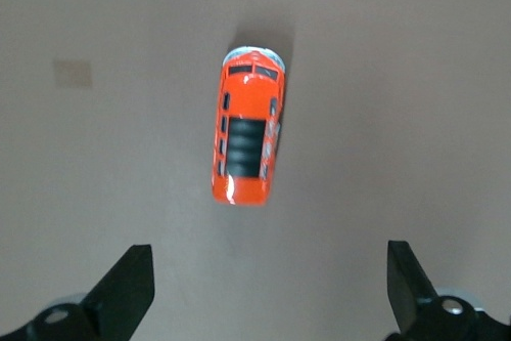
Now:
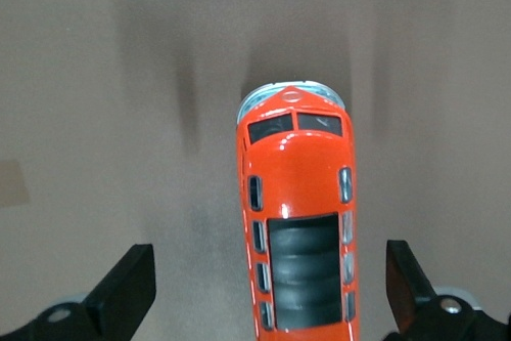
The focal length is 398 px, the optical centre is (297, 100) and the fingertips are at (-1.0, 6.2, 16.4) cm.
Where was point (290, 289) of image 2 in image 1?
[236, 154]
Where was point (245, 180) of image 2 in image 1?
[222, 94]
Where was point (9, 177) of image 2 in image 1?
[83, 71]
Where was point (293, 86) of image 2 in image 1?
[257, 51]
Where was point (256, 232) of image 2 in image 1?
[222, 122]
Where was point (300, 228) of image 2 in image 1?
[246, 123]
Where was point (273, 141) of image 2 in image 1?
[240, 77]
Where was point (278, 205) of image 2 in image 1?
[237, 109]
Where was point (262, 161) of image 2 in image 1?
[232, 86]
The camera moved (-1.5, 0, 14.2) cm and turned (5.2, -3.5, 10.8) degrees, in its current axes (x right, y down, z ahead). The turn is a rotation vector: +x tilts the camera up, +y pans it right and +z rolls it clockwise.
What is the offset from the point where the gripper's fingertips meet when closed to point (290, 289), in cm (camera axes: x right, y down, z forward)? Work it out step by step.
Same point in image 1: (236, 154)
Lens distortion: small
With the camera's turn undone = (236, 154) rotated by (-5.2, 3.5, -10.8) degrees = (274, 199)
Parallax in y = 199 - 289 = -90 px
Pixels from centre = 199 - 100 = 99 px
Depth = (focal length * move down - pixels from centre * move ahead) / parallax = (398 * 0 - 99 * 14.2) / (-90) = (0 - 1405.8) / (-90) = -1405.8 / (-90) = 15.6 cm
Right of the camera = (x - centre x) * depth / focal length = (290 - 297) * 15.6 / 398 = -0.3 cm
Down from the camera = (y - centre y) * depth / focal length = (289 - 100) * 15.6 / 398 = 7.4 cm
From the fingertips = (right, down, depth) - fingertips = (-0.3, 7.4, 15.6) - (-1.0, 6.2, 16.4) = (0.7, 1.2, -0.8) cm
If I closed now, would that point be between the fingertips? maybe
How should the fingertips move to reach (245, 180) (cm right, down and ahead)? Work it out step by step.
Same point in image 1: (222, 94)
Lens distortion: small
With the camera's turn undone = (222, 94) rotated by (-5.2, 3.5, -10.8) degrees = (250, 142)
Parallax in y = 142 - 180 = -38 px
Pixels from centre = 142 - 100 = 42 px
Depth = (focal length * move down - pixels from centre * move ahead) / parallax = (398 * 0 - 42 * 14.2) / (-38) = (0 - 596.4) / (-38) = -596.4 / (-38) = 15.7 cm
Right of the camera = (x - centre x) * depth / focal length = (245 - 297) * 15.7 / 398 = -2.1 cm
Down from the camera = (y - centre y) * depth / focal length = (180 - 100) * 15.7 / 398 = 3.2 cm
From the fingertips = (right, down, depth) - fingertips = (-2.1, 3.2, 15.7) - (-1.0, 6.2, 16.4) = (-1.1, -3.0, -0.7) cm
If I closed now, would that point be between the fingertips? no
